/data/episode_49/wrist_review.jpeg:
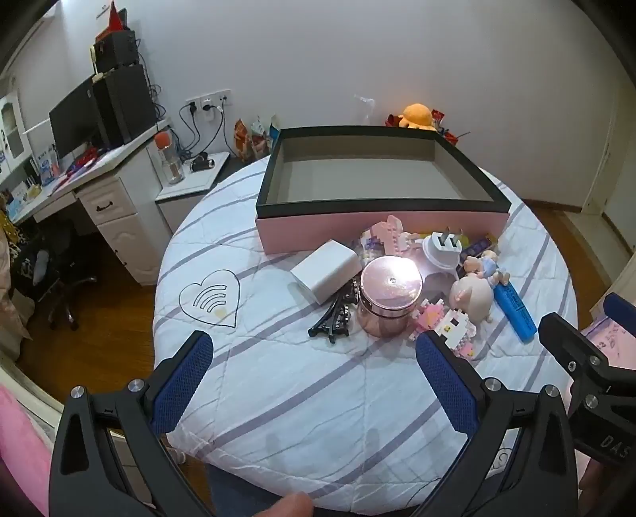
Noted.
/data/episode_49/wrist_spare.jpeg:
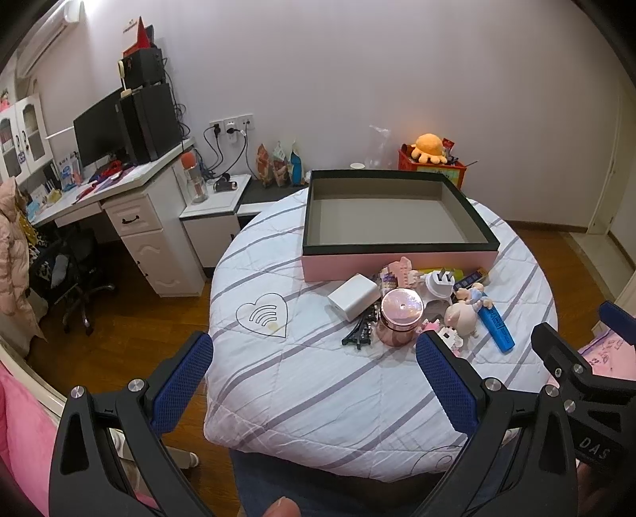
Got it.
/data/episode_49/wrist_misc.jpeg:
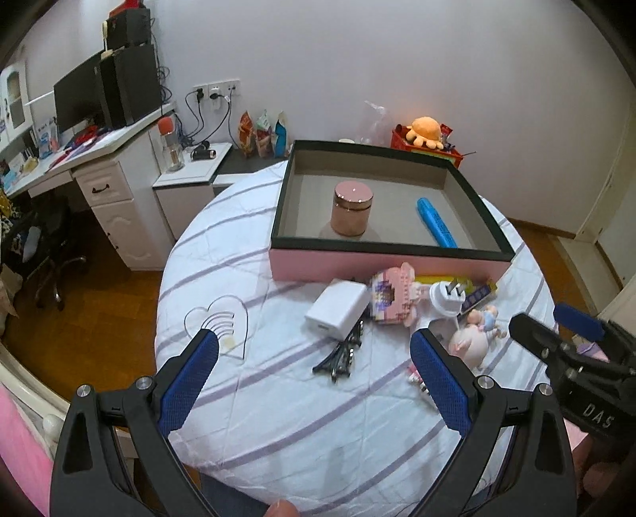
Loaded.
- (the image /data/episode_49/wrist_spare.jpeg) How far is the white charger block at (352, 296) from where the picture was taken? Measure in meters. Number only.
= 0.274
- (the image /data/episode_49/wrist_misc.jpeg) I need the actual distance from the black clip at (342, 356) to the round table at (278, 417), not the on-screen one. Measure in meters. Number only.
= 0.075
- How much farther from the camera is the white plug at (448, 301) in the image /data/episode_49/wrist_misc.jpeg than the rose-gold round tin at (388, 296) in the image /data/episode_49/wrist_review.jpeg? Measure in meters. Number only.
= 0.031
